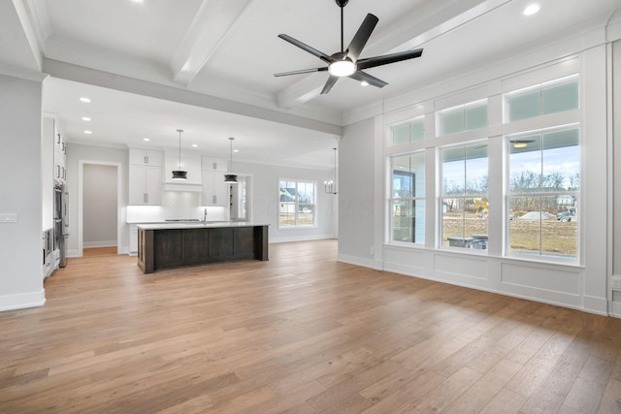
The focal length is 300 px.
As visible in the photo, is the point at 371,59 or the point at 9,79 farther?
the point at 9,79

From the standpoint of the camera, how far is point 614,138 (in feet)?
10.8

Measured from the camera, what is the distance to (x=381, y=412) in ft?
5.75

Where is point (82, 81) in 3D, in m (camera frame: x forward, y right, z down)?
(3.93, -3.02, -1.66)

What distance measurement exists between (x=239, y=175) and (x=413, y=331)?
801 centimetres

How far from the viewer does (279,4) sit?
309 centimetres

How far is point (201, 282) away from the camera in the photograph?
481 cm

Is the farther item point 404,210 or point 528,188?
point 404,210

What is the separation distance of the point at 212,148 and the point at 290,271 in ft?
15.1

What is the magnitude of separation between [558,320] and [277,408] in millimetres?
3236

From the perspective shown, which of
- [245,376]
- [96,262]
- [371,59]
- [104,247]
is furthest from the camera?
[104,247]

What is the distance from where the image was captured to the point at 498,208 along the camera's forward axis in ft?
14.0

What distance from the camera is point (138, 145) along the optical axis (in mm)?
7824

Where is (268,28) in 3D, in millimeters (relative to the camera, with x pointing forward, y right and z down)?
(3494, -498, -2106)

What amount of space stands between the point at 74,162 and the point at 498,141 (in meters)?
9.26

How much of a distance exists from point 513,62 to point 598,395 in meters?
3.94

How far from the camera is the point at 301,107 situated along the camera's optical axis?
19.5 feet

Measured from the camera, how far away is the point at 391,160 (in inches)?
231

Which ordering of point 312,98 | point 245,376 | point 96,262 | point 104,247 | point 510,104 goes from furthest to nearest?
point 104,247
point 96,262
point 312,98
point 510,104
point 245,376

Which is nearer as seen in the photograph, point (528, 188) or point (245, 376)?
point (245, 376)

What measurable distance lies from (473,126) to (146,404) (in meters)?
5.15

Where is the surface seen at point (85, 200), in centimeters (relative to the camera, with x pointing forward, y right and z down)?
(908, -689, -21)

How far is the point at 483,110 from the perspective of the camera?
14.8 ft
